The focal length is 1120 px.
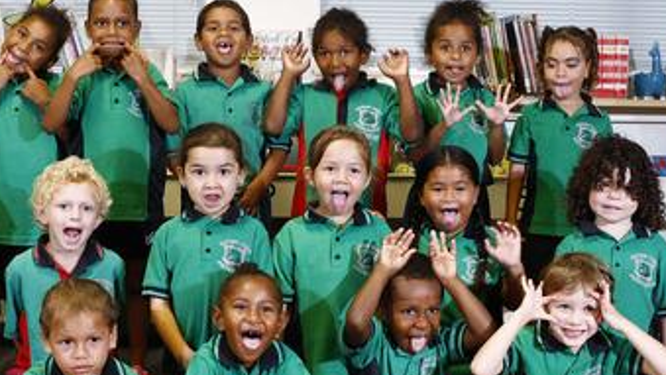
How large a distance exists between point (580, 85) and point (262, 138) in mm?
1047

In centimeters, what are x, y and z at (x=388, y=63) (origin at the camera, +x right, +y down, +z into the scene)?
(16, -37, 334)

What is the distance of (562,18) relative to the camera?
4.89 meters

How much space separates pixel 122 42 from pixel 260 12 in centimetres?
113

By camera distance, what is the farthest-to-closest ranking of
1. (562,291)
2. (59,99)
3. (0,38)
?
(0,38) → (59,99) → (562,291)

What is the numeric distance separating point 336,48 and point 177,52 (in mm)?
1394

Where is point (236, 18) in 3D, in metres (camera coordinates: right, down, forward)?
(-0.30, -0.52, 3.45)

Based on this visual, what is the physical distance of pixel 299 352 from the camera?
9.89 ft

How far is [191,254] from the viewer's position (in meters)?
3.04

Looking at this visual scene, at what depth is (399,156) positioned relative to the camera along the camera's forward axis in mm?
4247

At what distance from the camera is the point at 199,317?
3055mm

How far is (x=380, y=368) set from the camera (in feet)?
9.06

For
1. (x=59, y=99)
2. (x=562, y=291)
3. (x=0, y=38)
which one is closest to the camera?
(x=562, y=291)

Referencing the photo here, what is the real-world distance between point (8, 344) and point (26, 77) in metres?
1.48

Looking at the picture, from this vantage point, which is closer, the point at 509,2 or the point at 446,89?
the point at 446,89

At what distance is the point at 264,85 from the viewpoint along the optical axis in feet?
11.6

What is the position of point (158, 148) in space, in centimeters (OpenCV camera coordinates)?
(-56, -13, 357)

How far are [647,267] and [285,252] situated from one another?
97 centimetres

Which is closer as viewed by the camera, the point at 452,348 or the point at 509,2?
the point at 452,348

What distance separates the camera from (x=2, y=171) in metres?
3.42

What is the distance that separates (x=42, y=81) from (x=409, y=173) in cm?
157

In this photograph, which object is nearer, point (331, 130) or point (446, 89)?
point (331, 130)

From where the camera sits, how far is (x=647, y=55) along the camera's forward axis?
195 inches
